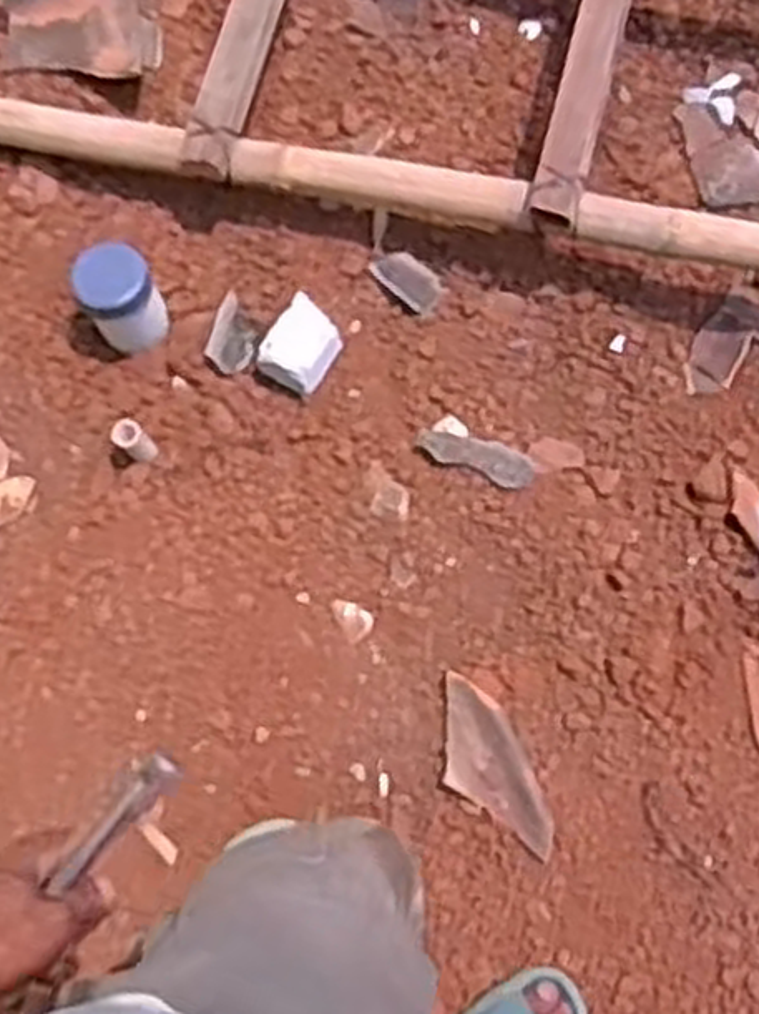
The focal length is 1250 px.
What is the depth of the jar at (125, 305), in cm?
156.8
